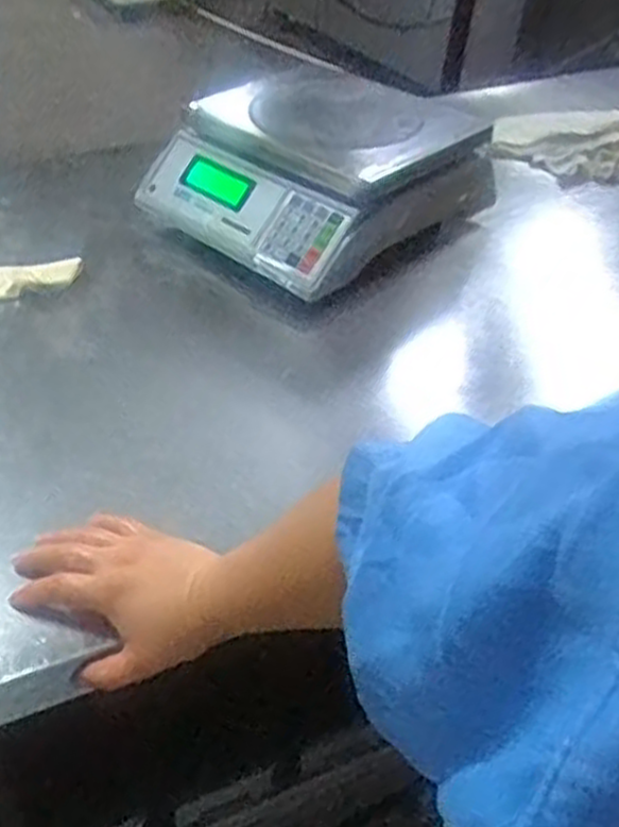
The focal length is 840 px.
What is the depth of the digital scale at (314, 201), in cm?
97.8
